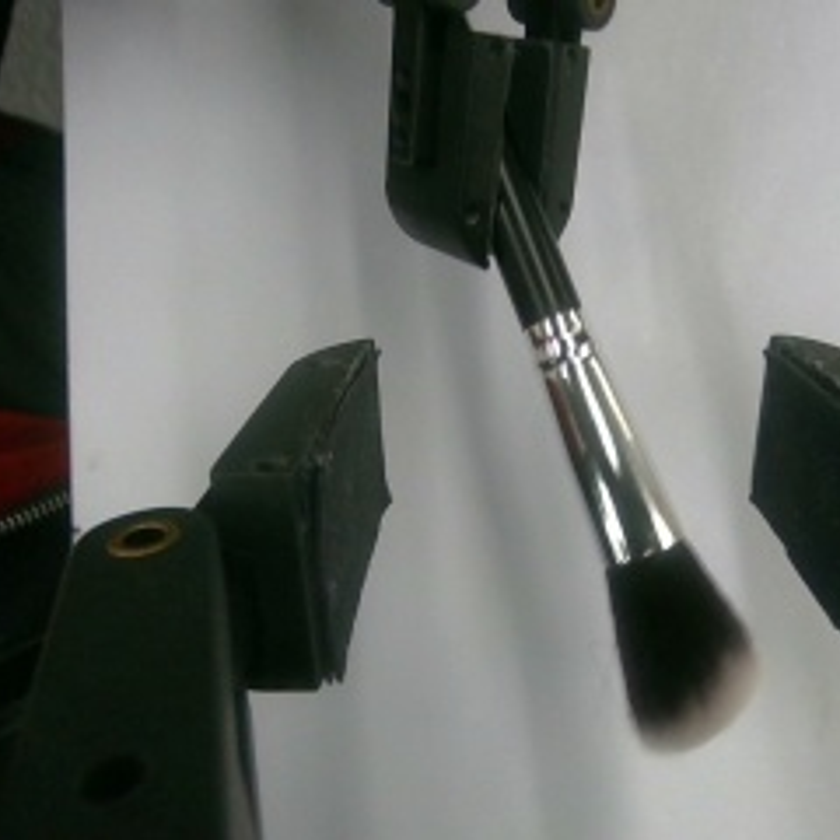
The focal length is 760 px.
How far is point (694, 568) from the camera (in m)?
0.132
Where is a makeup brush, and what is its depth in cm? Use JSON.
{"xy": [680, 631], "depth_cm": 12.8}
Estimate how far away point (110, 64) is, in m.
0.261
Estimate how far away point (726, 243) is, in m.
0.230
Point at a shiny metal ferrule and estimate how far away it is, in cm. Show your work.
Pixel: (635, 519)
Edge pixels: (548, 320), (648, 555)
Apparent size = √((648 - 548)² + (555 - 320)²) = 255 px
Physical size ≈ 4.5 cm
Depth = focal length · physical size / apparent size = 760 · 4.5 / 255 = 13.4 cm
